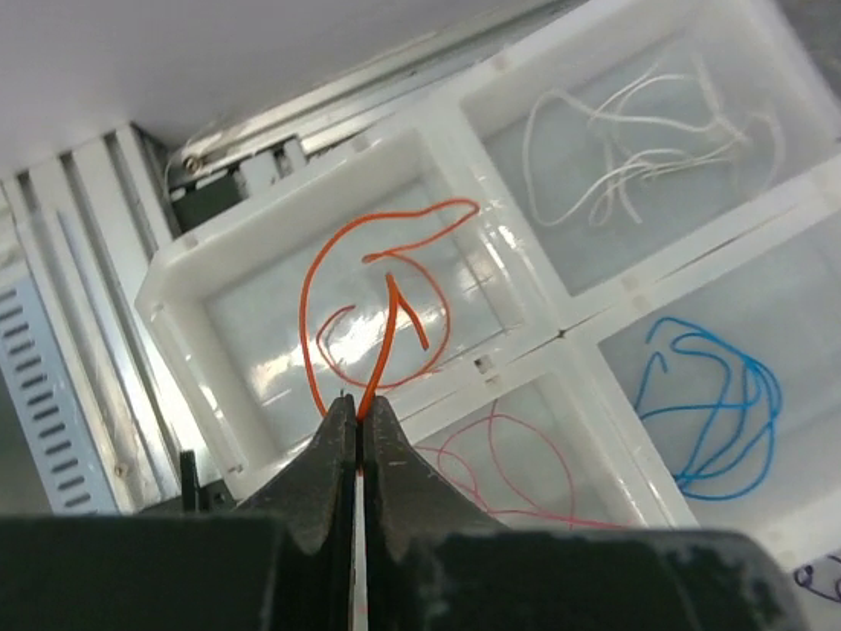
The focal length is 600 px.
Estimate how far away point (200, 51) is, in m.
0.32
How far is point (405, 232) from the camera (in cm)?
33.9
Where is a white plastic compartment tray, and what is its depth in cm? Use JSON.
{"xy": [669, 19], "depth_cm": 29.6}
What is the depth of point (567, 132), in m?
0.33
